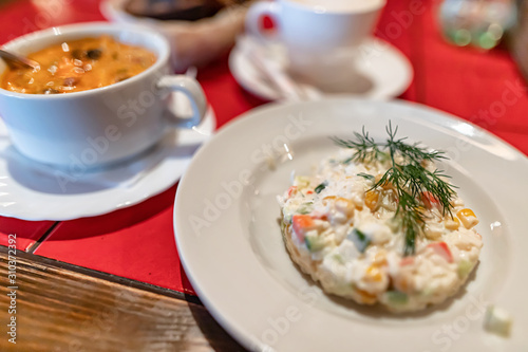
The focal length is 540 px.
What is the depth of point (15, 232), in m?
0.296
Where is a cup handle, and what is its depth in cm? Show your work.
Pixel: (190, 94)
Edges: (175, 75), (195, 125)
Span in the image = sqrt((195 - 175)^2 + (125 - 75)^2) = 54 px
Real span ≈ 3.3 cm
Depth = focal length * real span / span in the image = 540 * 3.3 / 54 = 33.0 cm
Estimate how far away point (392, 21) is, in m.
0.569
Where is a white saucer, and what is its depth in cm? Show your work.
Pixel: (369, 67)
Edges: (229, 65), (411, 71)
Span in the image = sqrt((411 - 229)^2 + (71 - 65)^2) = 182 px
Real span ≈ 15.1 cm
Depth = focal length * real span / span in the image = 540 * 15.1 / 182 = 44.8 cm
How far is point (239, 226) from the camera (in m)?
0.280
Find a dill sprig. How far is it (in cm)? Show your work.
Pixel: (404, 178)
Edges: (363, 127), (442, 215)
Span in the image = sqrt((442 - 363)^2 + (215 - 127)^2) = 118 px
Real span ≈ 6.3 cm
Depth = focal length * real span / span in the image = 540 * 6.3 / 118 = 28.8 cm
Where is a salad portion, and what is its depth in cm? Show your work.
Pixel: (380, 224)
Edges: (289, 188), (475, 262)
Span in the image = sqrt((475 - 289)^2 + (262 - 188)^2) = 200 px
Real span ≈ 9.8 cm
Depth = focal length * real span / span in the image = 540 * 9.8 / 200 = 26.5 cm
